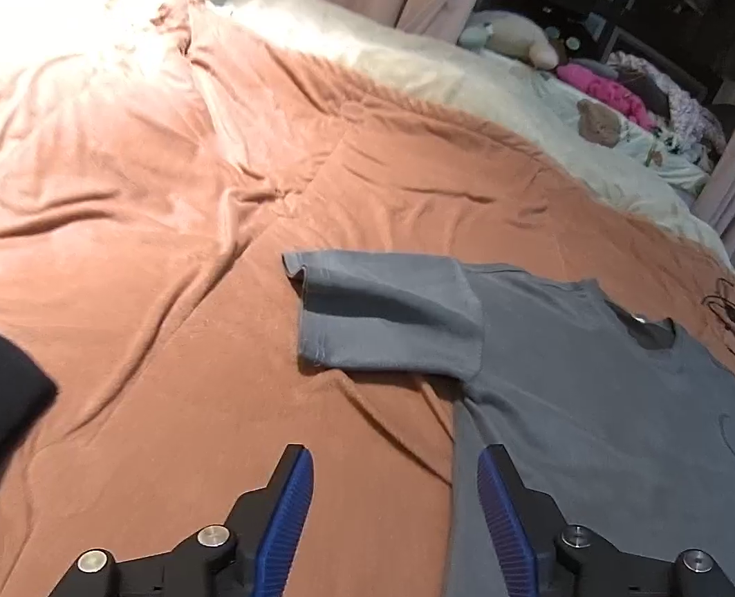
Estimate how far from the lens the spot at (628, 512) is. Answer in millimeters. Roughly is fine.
263
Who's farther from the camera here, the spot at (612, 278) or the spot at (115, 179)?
spot at (612, 278)
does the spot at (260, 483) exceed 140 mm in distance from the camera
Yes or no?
Yes.
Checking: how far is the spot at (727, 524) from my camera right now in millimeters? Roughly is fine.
272
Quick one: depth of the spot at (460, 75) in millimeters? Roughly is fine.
761
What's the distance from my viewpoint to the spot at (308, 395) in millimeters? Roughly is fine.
287
